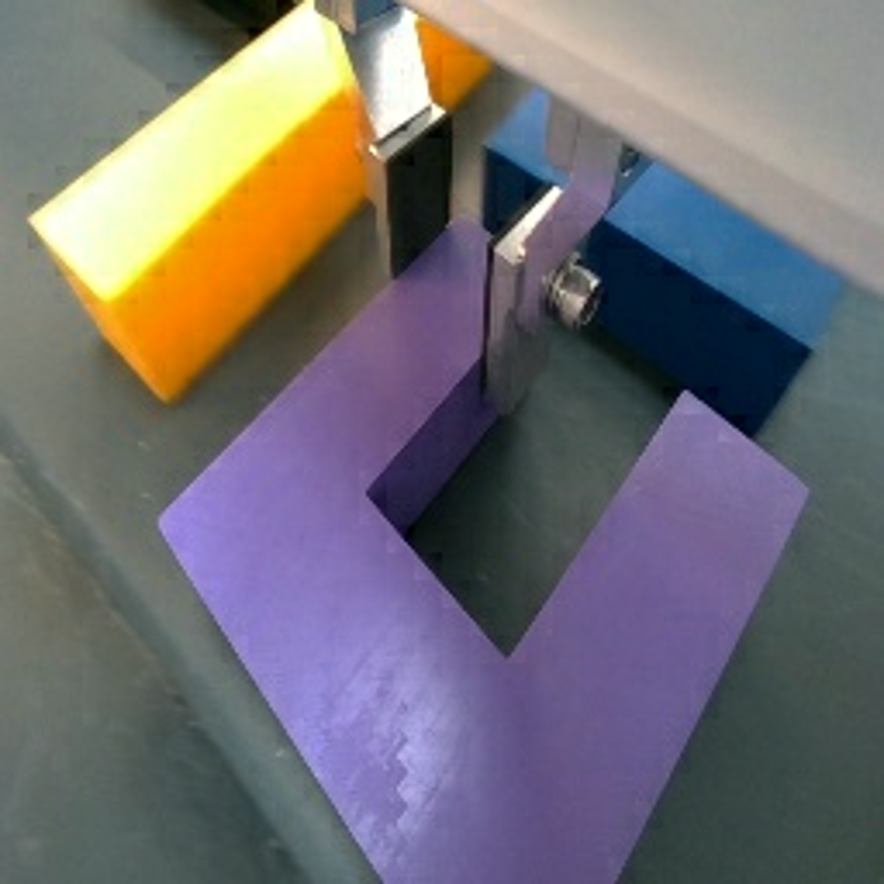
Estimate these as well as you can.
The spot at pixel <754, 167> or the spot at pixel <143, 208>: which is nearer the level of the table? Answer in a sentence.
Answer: The one that's lower is the spot at pixel <143, 208>.
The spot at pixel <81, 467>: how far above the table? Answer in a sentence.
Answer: The spot at pixel <81, 467> is 0.0 cm above the table.
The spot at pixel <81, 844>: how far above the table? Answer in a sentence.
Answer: The spot at pixel <81, 844> is 2.7 cm above the table.
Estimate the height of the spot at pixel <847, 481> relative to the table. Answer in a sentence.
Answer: Measured up from the table, the spot at pixel <847, 481> is at 0.0 cm.
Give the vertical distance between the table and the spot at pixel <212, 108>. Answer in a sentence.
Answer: Measured up from the table, the spot at pixel <212, 108> is at 3.7 cm.
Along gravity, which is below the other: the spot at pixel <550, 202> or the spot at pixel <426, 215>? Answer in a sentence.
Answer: Of the spot at pixel <550, 202> and the spot at pixel <426, 215>, the spot at pixel <426, 215> is lower.
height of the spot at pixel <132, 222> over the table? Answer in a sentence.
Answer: Measured up from the table, the spot at pixel <132, 222> is at 3.7 cm.
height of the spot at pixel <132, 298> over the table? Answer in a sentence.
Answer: The spot at pixel <132, 298> is 3.2 cm above the table.
